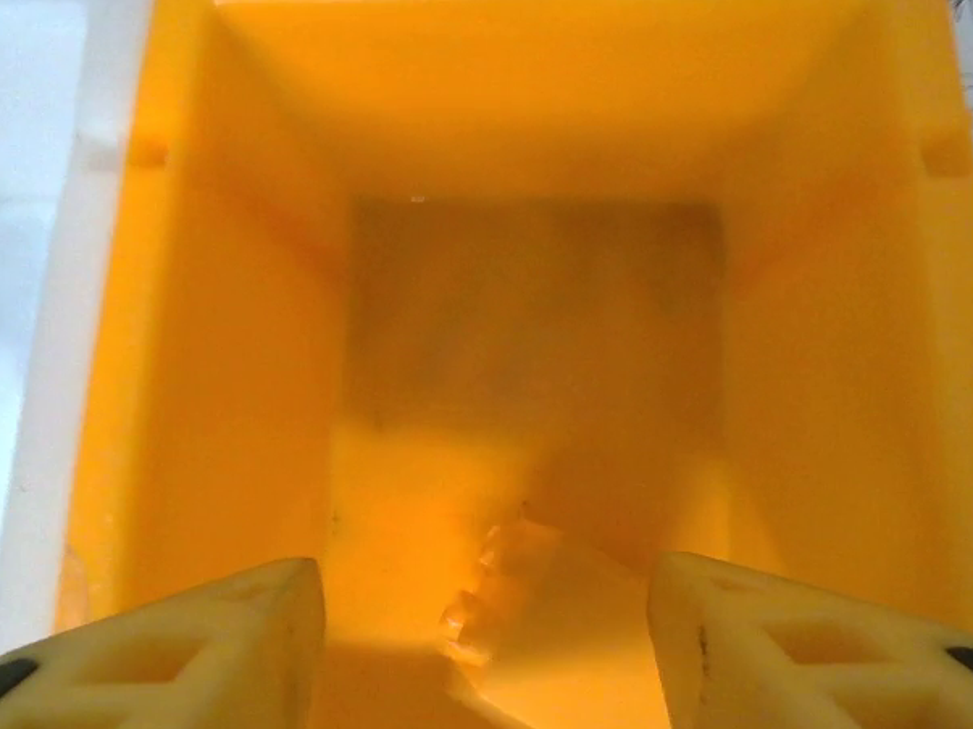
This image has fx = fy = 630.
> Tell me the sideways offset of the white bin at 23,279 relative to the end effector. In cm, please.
Probably 13.2 cm to the left.
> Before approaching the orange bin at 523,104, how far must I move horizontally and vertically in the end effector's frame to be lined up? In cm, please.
The in-plane displacement from the gripper axis to the orange bin at 523,104 amounts to 0.8 cm to the right and 6.3 cm up.
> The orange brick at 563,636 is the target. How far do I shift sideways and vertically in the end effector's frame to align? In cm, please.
It's 1.5 cm to the right and 3.1 cm down.
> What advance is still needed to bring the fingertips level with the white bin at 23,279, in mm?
103 mm or so.
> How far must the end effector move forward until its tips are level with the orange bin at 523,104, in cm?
Looks like 5.8 cm.
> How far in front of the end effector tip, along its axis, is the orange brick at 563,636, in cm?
Estimated 1.6 cm.
